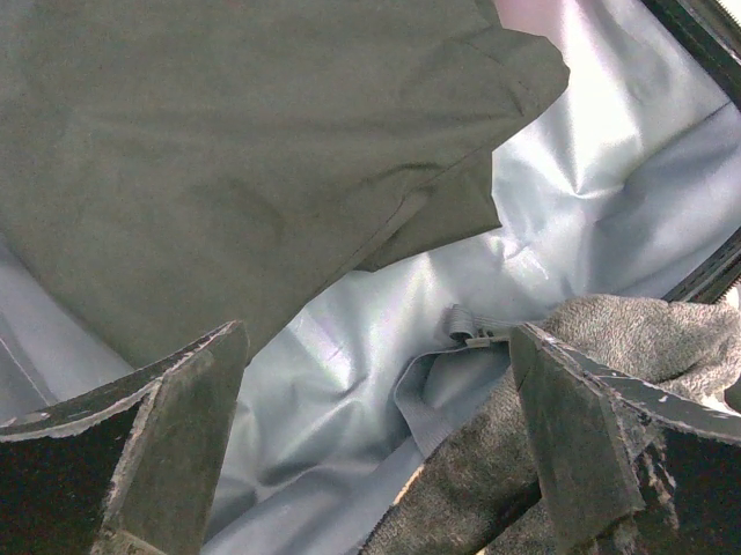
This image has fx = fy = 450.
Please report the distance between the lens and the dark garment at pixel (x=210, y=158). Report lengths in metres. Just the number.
0.243
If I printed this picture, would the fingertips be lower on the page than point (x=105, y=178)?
yes
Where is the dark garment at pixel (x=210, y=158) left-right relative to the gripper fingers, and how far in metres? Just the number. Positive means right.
-0.092
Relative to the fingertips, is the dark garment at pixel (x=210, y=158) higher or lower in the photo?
higher
